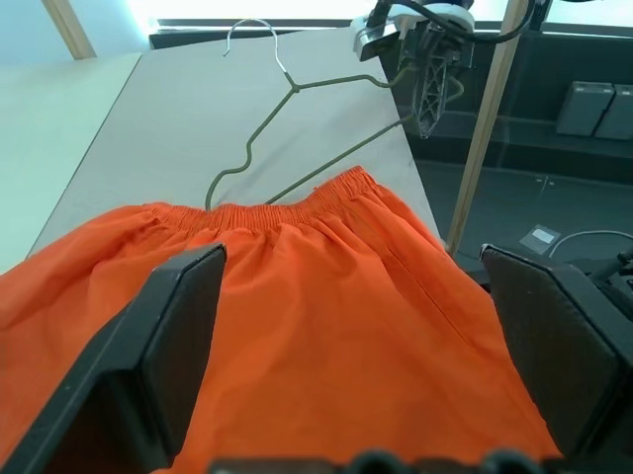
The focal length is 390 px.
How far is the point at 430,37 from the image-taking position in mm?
360

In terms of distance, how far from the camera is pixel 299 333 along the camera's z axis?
10.42 inches

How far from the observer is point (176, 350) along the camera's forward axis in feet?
0.23

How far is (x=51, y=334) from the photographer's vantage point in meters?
0.27

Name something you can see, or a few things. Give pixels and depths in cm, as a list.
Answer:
- gathered waistband (296,202): 38.6 cm

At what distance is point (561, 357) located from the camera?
72 mm

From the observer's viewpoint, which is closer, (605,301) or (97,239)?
(605,301)

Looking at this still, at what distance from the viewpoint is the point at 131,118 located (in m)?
0.53

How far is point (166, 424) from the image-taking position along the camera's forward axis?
6.7 centimetres

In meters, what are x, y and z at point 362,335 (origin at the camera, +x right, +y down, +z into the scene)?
(0.032, 0.067, 0.262)

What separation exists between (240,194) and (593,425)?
0.37 meters

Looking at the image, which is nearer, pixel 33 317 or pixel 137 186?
pixel 33 317

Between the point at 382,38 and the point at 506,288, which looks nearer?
the point at 506,288

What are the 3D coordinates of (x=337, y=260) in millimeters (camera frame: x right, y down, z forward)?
(18, 18, 300)

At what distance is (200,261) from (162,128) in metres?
0.47

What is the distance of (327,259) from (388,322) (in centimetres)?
6.9

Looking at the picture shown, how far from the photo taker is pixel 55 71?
2.135ft

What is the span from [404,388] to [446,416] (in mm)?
28
